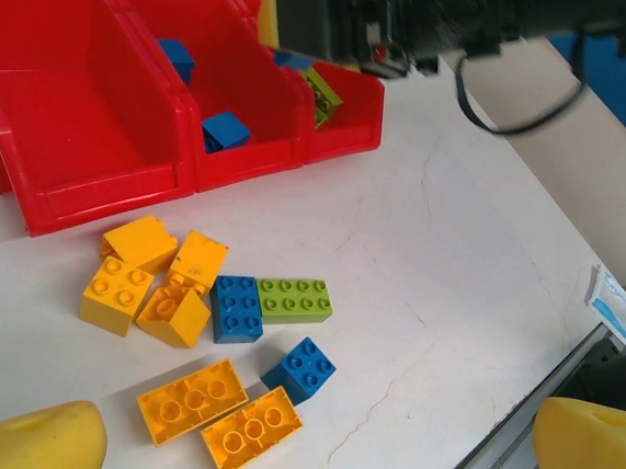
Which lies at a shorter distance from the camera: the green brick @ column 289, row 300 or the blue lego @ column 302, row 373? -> the blue lego
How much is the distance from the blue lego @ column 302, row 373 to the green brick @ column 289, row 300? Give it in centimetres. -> approx. 6.5 centimetres
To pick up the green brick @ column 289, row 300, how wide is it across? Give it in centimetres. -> approx. 3.5 centimetres
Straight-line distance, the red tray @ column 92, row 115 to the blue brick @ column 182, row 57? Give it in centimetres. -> approx. 10.4 centimetres
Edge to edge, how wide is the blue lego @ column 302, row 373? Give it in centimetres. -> approx. 3.6 centimetres
